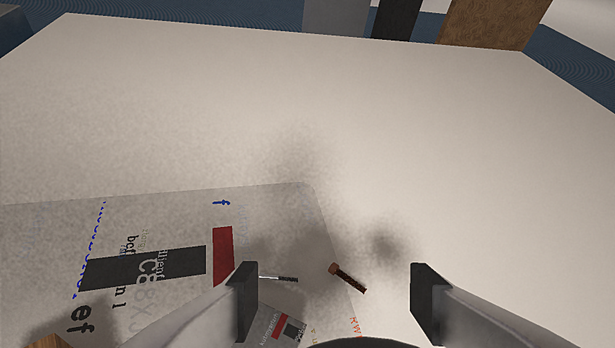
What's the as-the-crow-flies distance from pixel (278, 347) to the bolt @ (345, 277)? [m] About 0.083 m apart.
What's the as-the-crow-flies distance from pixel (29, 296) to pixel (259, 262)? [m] About 0.158 m apart.
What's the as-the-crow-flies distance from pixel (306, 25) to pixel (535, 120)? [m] About 2.239 m apart.
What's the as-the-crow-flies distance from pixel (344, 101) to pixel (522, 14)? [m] About 1.150 m apart.
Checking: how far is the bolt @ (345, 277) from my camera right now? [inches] Looks like 9.5 in.
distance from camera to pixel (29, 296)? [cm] About 20.9 cm.
